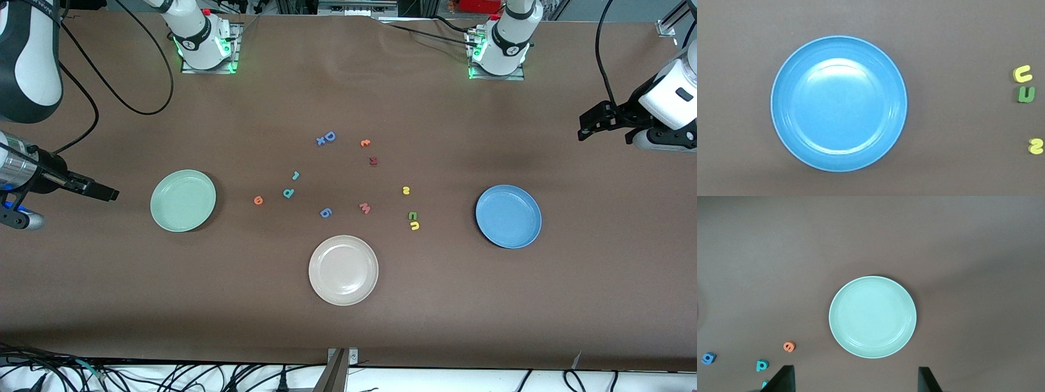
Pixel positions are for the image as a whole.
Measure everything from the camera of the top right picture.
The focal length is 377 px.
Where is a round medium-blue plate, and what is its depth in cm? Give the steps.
Position in the image: (839, 104)
Edges: (770, 104), (907, 104)
Apparent size = 907 − 770 = 137 px
True size ≈ 19.9 cm
Depth = focal length × true size ÷ apparent size = 377 × 19.9 ÷ 137 = 54.8 cm
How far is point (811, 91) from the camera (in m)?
0.56
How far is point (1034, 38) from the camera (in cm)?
55.7
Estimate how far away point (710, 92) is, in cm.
56.2
